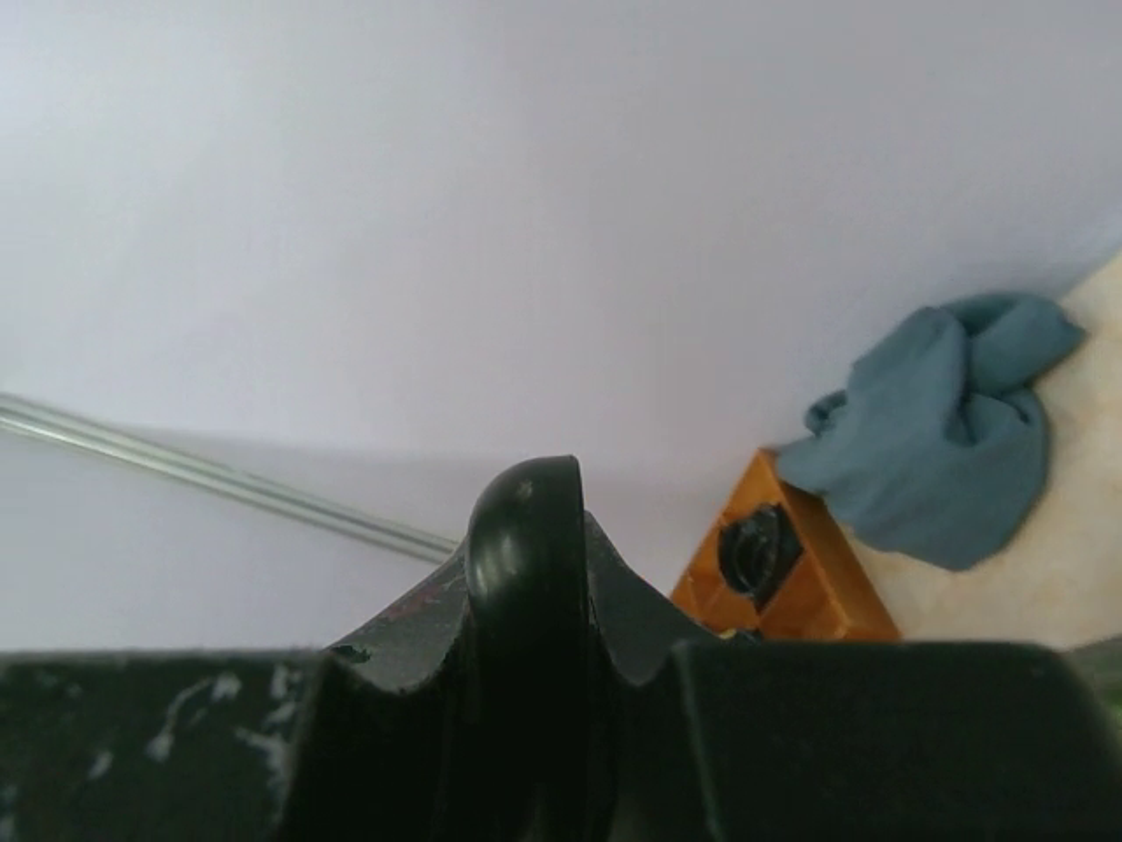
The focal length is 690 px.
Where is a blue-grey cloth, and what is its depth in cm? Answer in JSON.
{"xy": [924, 456], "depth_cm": 44.4}
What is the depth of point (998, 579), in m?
0.445
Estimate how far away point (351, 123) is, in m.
0.514
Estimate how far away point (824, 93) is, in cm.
43.4
